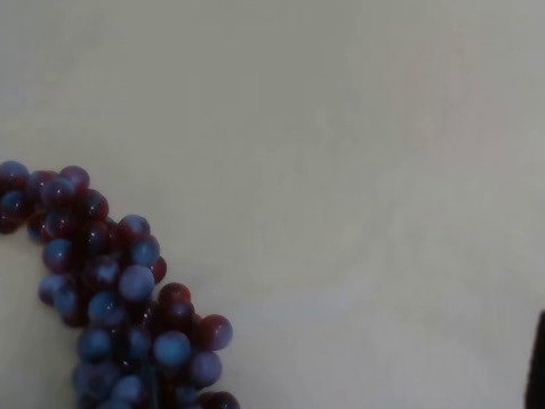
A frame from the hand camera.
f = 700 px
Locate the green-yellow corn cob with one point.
not in view
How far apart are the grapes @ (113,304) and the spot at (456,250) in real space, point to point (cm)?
20.8 centimeters
